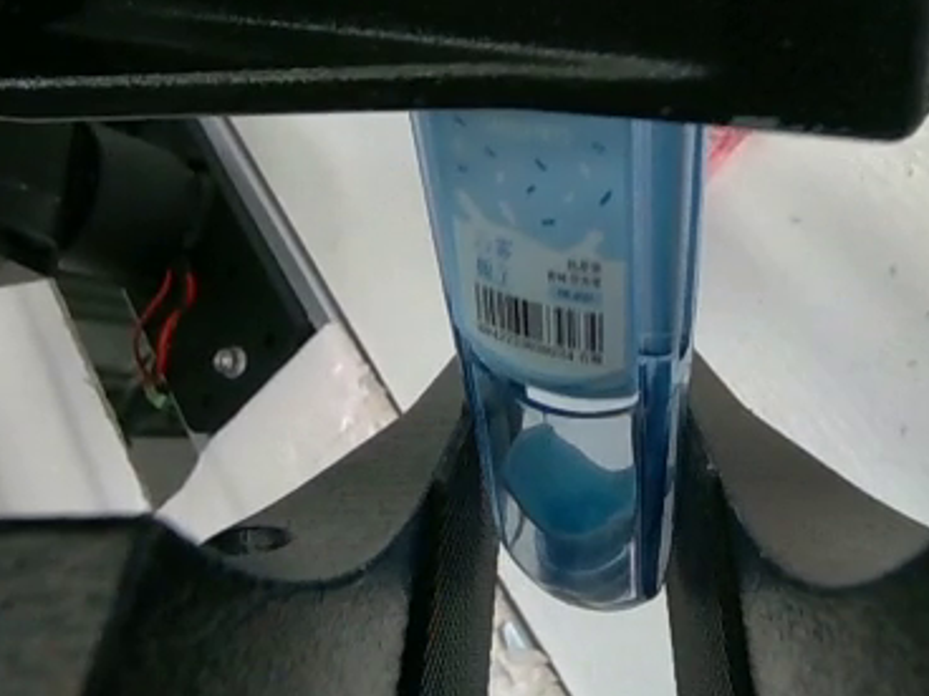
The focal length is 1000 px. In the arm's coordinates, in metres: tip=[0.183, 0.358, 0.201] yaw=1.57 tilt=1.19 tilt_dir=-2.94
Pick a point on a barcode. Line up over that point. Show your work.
Barcode: at (541, 326)
Going straight down, the gripper lands at: (854, 412)
Error right in the picture ≈ 0.020 m, ignoring height (the point only appears left of the landing spot because of the viewpoint)
Error up in the picture ≈ -0.007 m, ignoring height (the point only appears above the landing spot because of the viewpoint)
Picture right, in the arm's axes = (cos(yaw), sin(yaw)) = (cos(1.57), sin(1.57)) = (0.001, 1.000)
Picture up, in the arm's axes = (-sin(yaw), cos(yaw)) = (-1.000, 0.001)
Move = error right × picture right + error up × picture up = 0.020 × (0.001, 1.000) + (-0.007) × (-1.000, 0.001) = (0.007, 0.020) m
Goal = tip + move = (0.183, 0.358) + (0.007, 0.020) = (0.190, 0.378) m
Length of the move = √(0.007² + 0.020²) = 0.021 m
Already lined up (within 0.02 m)? 0.021 ≥ 0.02, so no
